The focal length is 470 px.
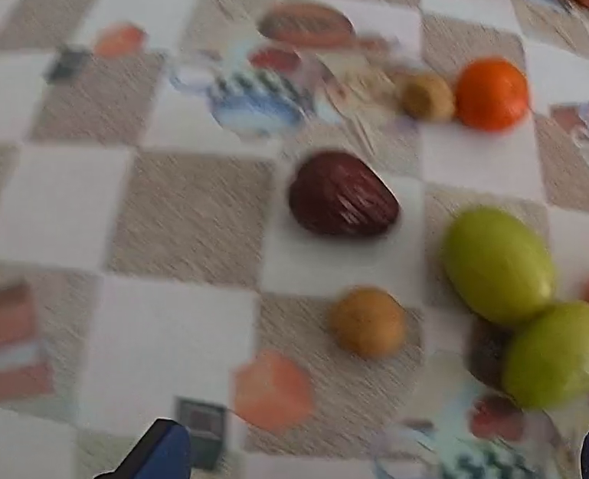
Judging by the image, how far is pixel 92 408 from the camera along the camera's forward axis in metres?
0.155

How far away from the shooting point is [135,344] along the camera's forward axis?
0.548ft

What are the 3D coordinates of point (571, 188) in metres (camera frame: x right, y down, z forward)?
(0.141, -0.030, 0.212)

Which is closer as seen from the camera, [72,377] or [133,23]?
[72,377]

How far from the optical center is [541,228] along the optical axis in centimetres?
20.0

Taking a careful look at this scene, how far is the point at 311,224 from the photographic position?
0.576 feet

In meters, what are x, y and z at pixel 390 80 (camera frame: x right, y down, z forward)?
(0.047, -0.083, 0.230)

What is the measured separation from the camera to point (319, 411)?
0.526ft

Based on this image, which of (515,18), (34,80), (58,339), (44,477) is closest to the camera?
(44,477)

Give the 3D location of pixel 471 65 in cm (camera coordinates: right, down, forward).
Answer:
(8.1, -8.6, 20.5)

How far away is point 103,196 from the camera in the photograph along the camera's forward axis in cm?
19.3

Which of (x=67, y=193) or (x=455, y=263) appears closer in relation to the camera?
(x=455, y=263)

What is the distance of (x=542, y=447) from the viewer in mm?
156

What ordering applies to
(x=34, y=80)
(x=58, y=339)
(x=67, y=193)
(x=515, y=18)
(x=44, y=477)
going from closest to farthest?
(x=44, y=477) < (x=58, y=339) < (x=67, y=193) < (x=34, y=80) < (x=515, y=18)

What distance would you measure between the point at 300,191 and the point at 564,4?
0.284m

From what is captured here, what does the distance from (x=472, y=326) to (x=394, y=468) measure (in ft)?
0.216

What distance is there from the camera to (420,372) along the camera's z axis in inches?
6.66

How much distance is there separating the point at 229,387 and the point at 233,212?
0.070m

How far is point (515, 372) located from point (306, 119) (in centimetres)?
14.3

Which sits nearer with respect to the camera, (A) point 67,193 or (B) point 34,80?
(A) point 67,193

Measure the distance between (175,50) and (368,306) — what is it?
168mm

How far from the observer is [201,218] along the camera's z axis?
0.191 meters

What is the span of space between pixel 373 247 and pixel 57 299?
0.432 ft
